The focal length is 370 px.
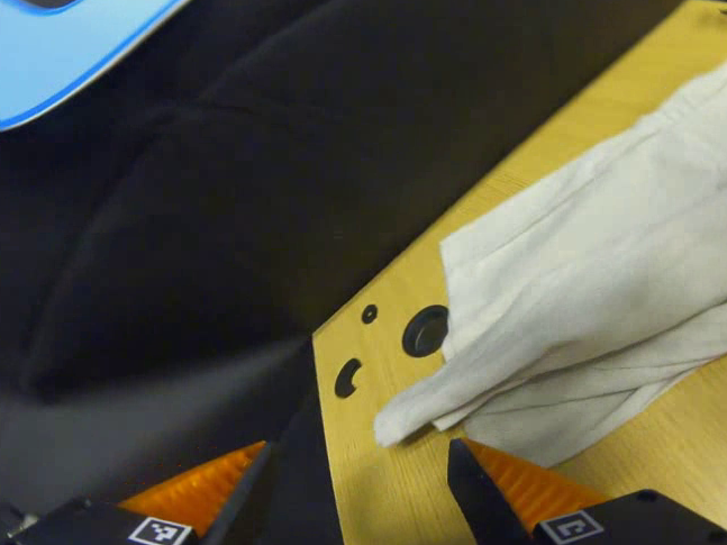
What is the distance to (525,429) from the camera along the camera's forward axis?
0.181 metres

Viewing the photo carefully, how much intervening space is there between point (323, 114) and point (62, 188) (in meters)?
0.230

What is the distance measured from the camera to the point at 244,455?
121 millimetres

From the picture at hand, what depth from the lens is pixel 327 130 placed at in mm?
273

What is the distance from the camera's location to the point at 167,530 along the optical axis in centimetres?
5.7

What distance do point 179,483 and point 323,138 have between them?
0.279m

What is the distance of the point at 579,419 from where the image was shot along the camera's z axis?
0.161 meters

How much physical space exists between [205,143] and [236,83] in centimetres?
5.8

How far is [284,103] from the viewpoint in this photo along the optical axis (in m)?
0.245

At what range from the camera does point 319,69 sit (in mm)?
233

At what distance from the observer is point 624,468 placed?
12.2 cm

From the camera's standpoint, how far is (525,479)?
93 millimetres

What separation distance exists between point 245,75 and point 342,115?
86 millimetres

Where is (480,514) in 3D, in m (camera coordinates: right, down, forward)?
(0.041, 0.094, 0.093)

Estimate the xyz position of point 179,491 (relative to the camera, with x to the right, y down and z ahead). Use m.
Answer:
(-0.060, 0.080, 0.084)

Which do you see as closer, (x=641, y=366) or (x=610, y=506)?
(x=610, y=506)

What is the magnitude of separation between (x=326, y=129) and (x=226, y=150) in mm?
82

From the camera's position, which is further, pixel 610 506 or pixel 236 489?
pixel 236 489

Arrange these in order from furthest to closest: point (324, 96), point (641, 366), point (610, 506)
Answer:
point (324, 96) > point (641, 366) > point (610, 506)

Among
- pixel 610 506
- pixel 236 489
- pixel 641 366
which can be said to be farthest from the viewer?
pixel 641 366

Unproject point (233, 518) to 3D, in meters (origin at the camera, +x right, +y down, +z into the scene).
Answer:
(-0.037, 0.079, 0.074)

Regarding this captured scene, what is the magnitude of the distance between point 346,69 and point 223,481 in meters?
0.299
